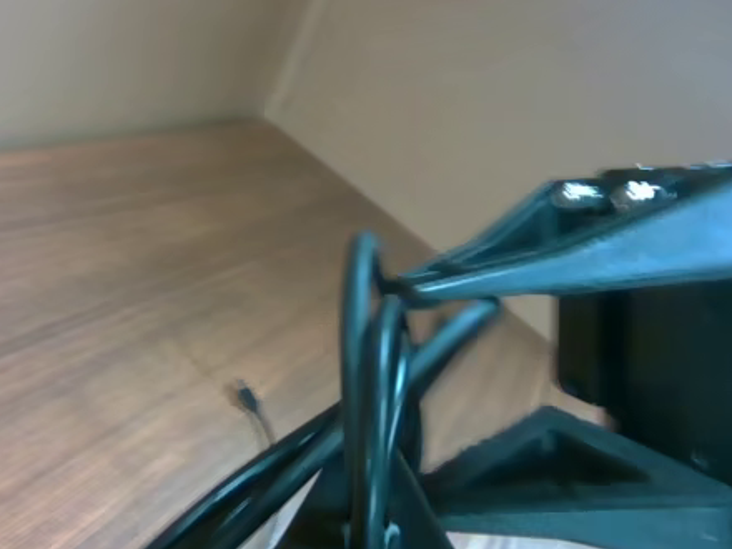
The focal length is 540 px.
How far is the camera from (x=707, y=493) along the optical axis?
0.416 ft

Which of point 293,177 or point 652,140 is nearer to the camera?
point 652,140

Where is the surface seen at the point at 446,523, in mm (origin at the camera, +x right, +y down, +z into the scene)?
(18, 56, 120)

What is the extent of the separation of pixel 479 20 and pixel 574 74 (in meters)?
0.152

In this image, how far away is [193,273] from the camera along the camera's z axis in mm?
577

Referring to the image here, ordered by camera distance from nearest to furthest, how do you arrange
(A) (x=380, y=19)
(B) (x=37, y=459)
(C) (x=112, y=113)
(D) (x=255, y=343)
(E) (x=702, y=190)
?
(E) (x=702, y=190)
(B) (x=37, y=459)
(D) (x=255, y=343)
(C) (x=112, y=113)
(A) (x=380, y=19)

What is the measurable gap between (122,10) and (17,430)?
46.4 cm

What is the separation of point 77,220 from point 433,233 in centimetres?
52.2

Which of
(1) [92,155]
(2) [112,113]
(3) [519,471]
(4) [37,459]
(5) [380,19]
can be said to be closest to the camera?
(3) [519,471]

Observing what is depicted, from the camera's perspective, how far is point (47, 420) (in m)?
0.392

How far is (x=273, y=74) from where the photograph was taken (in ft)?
2.956

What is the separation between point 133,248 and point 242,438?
9.44 inches

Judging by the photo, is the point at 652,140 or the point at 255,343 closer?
the point at 255,343

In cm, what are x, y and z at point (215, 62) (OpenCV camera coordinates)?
(-21.5, -30.3, 77.3)

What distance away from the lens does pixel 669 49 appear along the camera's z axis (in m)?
0.658

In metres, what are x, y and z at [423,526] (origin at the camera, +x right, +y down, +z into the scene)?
(0.007, 0.030, 0.064)

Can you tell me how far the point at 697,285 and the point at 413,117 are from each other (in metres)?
0.745

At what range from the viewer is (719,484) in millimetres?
130

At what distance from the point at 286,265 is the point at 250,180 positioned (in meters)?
0.175

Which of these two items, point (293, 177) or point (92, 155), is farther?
point (293, 177)

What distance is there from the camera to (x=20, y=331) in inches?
17.10

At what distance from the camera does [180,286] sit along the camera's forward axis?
21.78 inches

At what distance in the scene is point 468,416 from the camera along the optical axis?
2.016 ft
